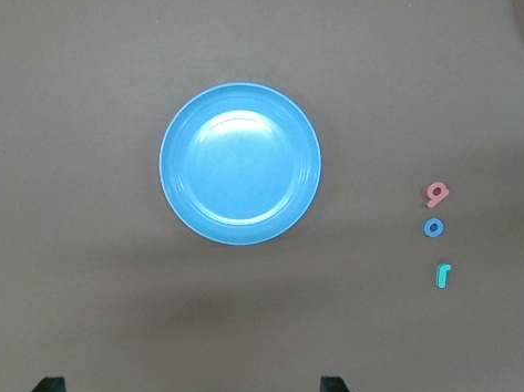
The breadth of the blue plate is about 0.198 m.
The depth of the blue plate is 0.543 m.
